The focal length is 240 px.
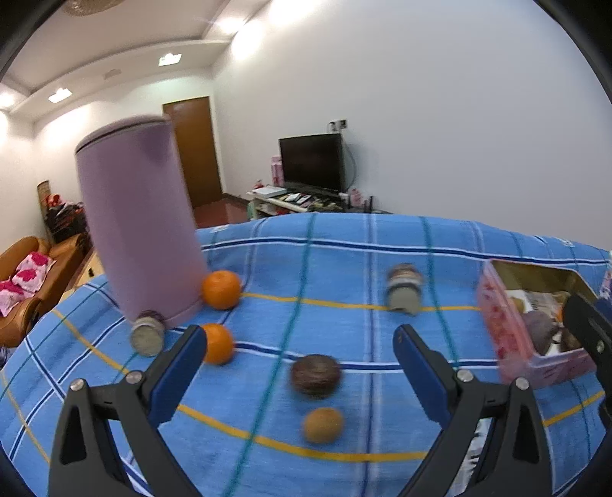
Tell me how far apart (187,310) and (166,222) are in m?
0.10

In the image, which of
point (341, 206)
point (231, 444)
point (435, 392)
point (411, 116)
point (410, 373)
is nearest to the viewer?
point (435, 392)

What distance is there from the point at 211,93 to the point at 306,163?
3250 mm

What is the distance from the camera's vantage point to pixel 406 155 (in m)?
1.24

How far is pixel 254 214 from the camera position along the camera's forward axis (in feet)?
8.35

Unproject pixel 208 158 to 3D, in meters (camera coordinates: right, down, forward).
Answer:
(-1.675, -1.912, 3.816)

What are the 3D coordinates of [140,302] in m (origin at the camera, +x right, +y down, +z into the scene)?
(-0.171, 0.044, 0.209)

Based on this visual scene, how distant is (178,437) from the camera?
0.12m

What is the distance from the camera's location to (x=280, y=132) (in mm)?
2192

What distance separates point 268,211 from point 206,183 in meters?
2.43

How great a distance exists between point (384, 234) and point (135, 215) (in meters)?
0.28

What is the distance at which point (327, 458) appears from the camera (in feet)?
0.36

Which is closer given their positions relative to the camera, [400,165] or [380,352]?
[380,352]

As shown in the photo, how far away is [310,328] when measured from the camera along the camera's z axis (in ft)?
0.72

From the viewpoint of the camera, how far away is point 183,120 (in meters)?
3.26

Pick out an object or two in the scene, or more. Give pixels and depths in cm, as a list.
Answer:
- small tan fruit (323,425): 11.9 cm
- purple canister (140,237): 18.9 cm
- dark brown fruit (316,375): 14.9 cm

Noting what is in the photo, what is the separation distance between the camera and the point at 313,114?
171.9 cm

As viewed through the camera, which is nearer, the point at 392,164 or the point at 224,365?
the point at 224,365
